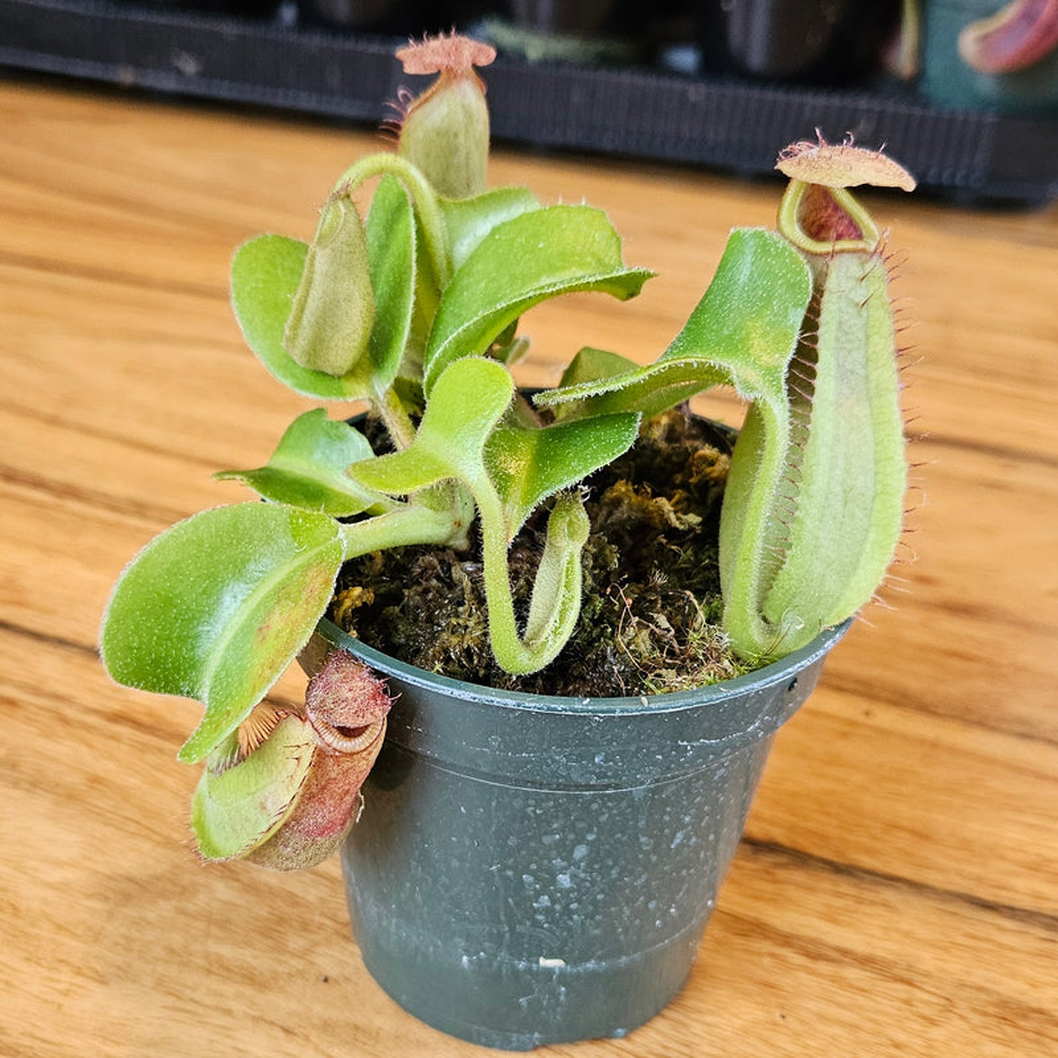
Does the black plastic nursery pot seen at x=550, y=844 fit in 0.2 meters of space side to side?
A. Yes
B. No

A

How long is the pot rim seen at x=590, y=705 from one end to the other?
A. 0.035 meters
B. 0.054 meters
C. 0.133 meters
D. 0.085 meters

D

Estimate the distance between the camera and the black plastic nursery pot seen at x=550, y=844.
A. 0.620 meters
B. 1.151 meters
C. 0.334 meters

C

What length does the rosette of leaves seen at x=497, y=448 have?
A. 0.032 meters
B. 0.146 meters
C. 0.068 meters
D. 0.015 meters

B

